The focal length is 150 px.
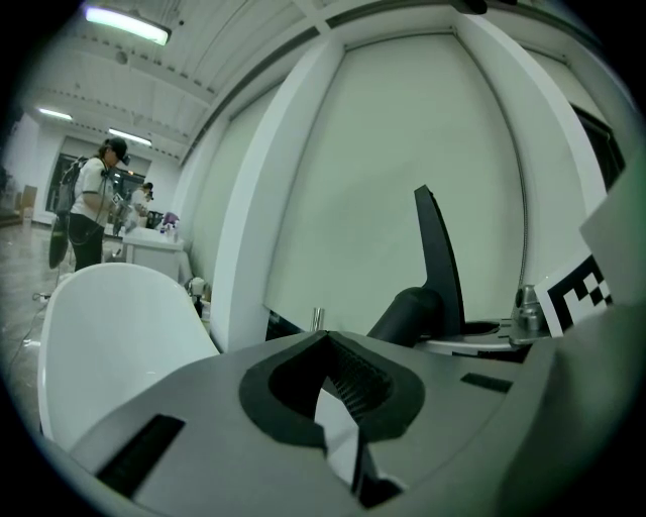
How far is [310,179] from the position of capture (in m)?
0.597

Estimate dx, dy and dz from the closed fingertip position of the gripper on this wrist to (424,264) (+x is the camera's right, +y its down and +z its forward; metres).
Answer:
(0.254, -0.033, 0.245)

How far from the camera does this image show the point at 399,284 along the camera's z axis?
15.13 inches

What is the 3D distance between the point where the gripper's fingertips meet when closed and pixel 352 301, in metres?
0.360

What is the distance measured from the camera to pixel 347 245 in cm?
48.0

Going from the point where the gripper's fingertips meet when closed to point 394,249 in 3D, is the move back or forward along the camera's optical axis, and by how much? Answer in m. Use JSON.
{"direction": "forward", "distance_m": 0.291}

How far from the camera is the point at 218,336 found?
55.8cm

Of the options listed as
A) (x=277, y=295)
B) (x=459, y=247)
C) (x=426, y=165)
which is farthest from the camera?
(x=277, y=295)

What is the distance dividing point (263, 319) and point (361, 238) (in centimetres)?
55.3

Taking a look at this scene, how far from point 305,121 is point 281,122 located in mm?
152

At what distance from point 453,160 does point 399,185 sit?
0.187 meters

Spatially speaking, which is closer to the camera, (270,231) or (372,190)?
(372,190)

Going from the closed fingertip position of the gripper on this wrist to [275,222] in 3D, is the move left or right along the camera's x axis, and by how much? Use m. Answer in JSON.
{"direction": "left", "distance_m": 0.207}

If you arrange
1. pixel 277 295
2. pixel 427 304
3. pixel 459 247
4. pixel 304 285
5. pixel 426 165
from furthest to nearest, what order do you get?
pixel 277 295 > pixel 304 285 > pixel 426 165 > pixel 459 247 > pixel 427 304

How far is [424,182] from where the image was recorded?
0.365 m

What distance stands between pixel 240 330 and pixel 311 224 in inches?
20.71

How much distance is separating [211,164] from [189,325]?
1970 mm

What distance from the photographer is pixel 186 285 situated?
3.297 ft

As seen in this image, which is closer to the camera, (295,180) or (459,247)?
(459,247)

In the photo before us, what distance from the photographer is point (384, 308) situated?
398 millimetres

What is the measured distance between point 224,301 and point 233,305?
0.182ft

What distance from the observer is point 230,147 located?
3.987 ft

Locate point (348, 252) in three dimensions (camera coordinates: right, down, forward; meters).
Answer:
(0.079, -0.011, 0.476)

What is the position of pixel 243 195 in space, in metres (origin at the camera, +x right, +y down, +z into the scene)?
(-0.313, -0.239, 0.532)

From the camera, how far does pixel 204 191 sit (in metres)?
1.430

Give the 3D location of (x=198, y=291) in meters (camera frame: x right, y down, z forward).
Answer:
(-0.862, 0.240, 0.861)
